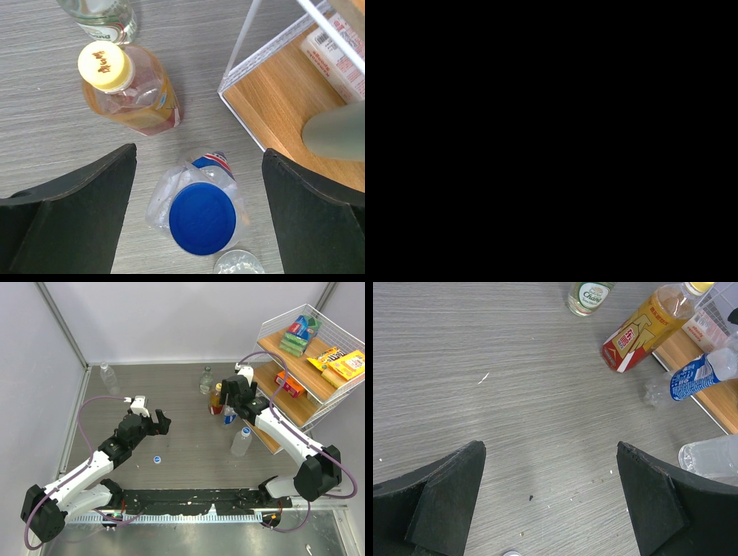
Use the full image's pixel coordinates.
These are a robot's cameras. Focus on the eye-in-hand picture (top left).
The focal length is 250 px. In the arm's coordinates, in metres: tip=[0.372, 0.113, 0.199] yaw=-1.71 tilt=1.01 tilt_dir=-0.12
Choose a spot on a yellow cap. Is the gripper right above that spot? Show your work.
Yellow cap: at (104, 66)
Going straight down, the gripper lands at: (203, 155)
Error right in the image ~ -0.059 m
Error up in the image ~ 0.052 m
Image right, in the arm's axes = (cos(yaw), sin(yaw)) = (cos(-1.71), sin(-1.71)) = (-0.139, -0.990)
Image up, in the arm's axes = (-sin(yaw), cos(yaw)) = (0.990, -0.139)
Move = error right * image right + error up * image up = -0.059 * (-0.139, -0.990) + 0.052 * (0.990, -0.139) = (0.060, 0.051) m
Goal = tip + move = (0.372, 0.113) + (0.060, 0.051) = (0.432, 0.164) m
Distance to move = sqrt(0.060**2 + 0.051**2) = 0.079 m
Lined up (within 0.02 m)? 0.079 >= 0.02, so no
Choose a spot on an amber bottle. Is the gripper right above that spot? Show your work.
Amber bottle: at (142, 101)
Going straight down, the gripper lands at: (203, 155)
Error right in the image ~ -0.045 m
Error up in the image ~ 0.039 m
Image right, in the arm's axes = (cos(yaw), sin(yaw)) = (cos(-1.71), sin(-1.71)) = (-0.139, -0.990)
Image up, in the arm's axes = (-sin(yaw), cos(yaw)) = (0.990, -0.139)
Move = error right * image right + error up * image up = -0.045 * (-0.139, -0.990) + 0.039 * (0.990, -0.139) = (0.045, 0.039) m
Goal = tip + move = (0.372, 0.113) + (0.045, 0.039) = (0.417, 0.152) m
Distance to move = sqrt(0.045**2 + 0.039**2) = 0.060 m
Lined up (within 0.02 m)? 0.060 >= 0.02, so no
